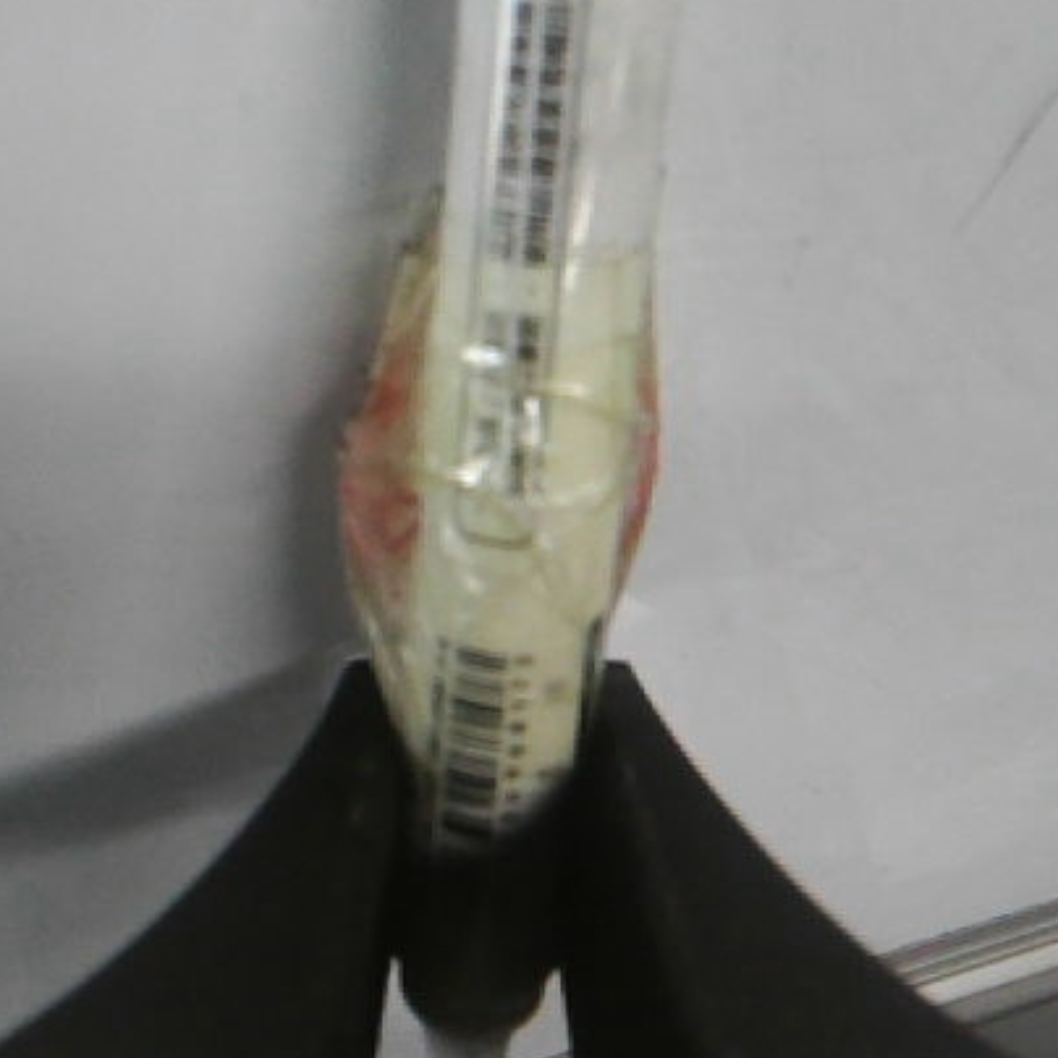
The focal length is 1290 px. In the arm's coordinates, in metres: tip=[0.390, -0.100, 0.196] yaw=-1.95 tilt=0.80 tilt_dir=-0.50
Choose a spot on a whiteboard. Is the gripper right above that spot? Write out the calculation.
Whiteboard: at (51, 113)
Spot straight below the gripper: (486, 757)
Error right in the picture ≈ -0.040 m
Error up in the picture ≈ 0.040 m
Picture right, in the arm's axes = (cos(yaw), sin(yaw)) = (cos(-1.95), sin(-1.95)) = (-0.370, -0.929)
Picture up, in the arm's axes = (-sin(yaw), cos(yaw)) = (0.929, -0.370)
Move = error right × picture right + error up × picture up = -0.040 × (-0.370, -0.929) + 0.040 × (0.929, -0.370) = (0.052, 0.022) m
New position = tip + move = (0.390, -0.100) + (0.052, 0.022) = (0.442, -0.078) m
Distance to move = √(0.052² + 0.022²) = 0.056 m
Lined up (within 0.02 m)? 0.056 ≥ 0.02, so no
